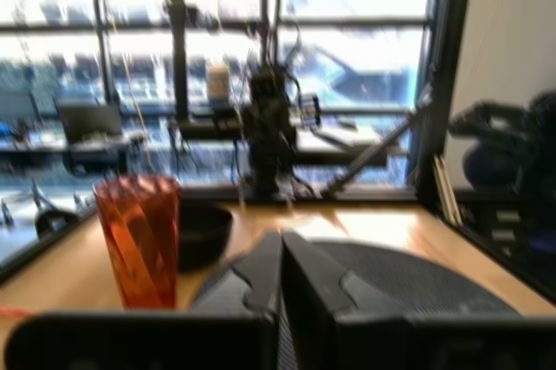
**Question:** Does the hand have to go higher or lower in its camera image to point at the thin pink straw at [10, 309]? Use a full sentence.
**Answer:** In my own camera frame, to point at the thin pink straw at [10, 309] I have to go down.

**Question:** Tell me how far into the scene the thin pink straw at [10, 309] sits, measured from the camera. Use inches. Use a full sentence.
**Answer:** The camera sees the thin pink straw at [10, 309] at a depth of 15.8 inches.

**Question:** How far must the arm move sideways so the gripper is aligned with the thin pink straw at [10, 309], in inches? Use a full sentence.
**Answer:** Lining my fingers up with the thin pink straw at [10, 309] takes a sideways move of 11.6 inches to the left.

